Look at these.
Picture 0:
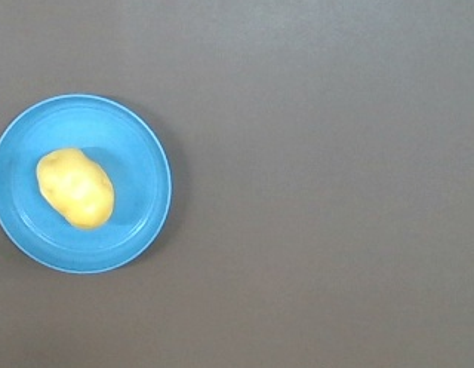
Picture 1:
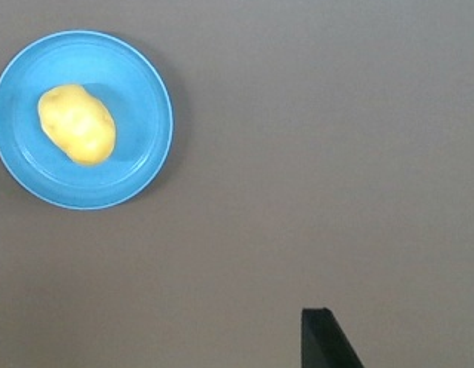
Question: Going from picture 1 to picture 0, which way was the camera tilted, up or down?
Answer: up

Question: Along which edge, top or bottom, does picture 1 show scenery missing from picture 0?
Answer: bottom

